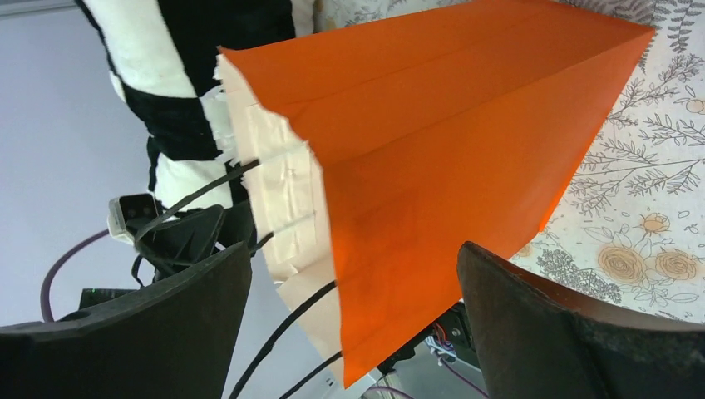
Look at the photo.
Input: Going 3.9 inches along the direction the fingers point: short of the paper bag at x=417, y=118 still?
Output: no
Input: How far laterally do the gripper fingers have to travel to be aligned with the paper bag, in inches?
Output: 1.1 inches right
